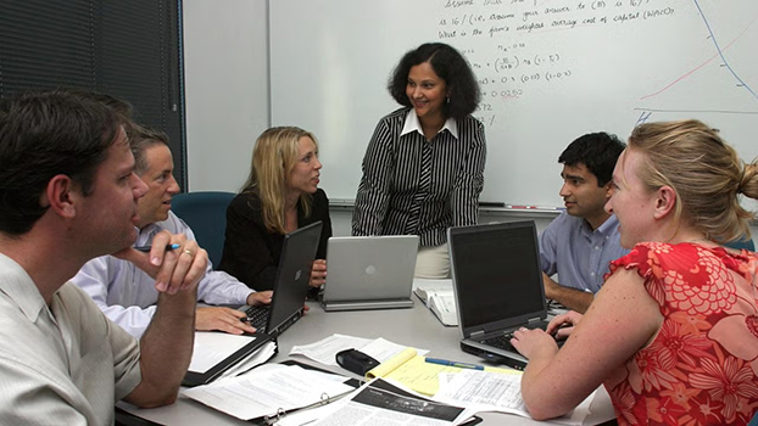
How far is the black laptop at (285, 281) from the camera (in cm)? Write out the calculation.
Opposite edges: (319, 221), (258, 334)
Real size ≈ 37.7 cm
Size in the image = √((319 - 258)² + (334 - 221)²) = 128 px
Focal length ≈ 620 px
Depth = focal length × real size / size in the image = 620 × 37.7 / 128 = 182.6 cm
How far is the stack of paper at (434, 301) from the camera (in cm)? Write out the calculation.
Opposite edges: (446, 279), (446, 326)
Real size ≈ 16.0 cm
Size in the image = 326 - 279 = 47 px
Depth = focal length × real size / size in the image = 620 × 16.0 / 47 = 211.1 cm
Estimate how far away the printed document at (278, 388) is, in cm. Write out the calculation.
Opposite edges: (182, 395), (353, 387)
Real size ≈ 37.6 cm
Size in the image = √((353 - 182)² + (395 - 387)²) = 171 px
Depth = focal length × real size / size in the image = 620 × 37.6 / 171 = 136.3 cm
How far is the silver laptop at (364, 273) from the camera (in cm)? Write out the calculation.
Opposite edges: (326, 273), (414, 273)
Real size ≈ 29.3 cm
Size in the image = 414 - 326 = 88 px
Depth = focal length × real size / size in the image = 620 × 29.3 / 88 = 206.4 cm
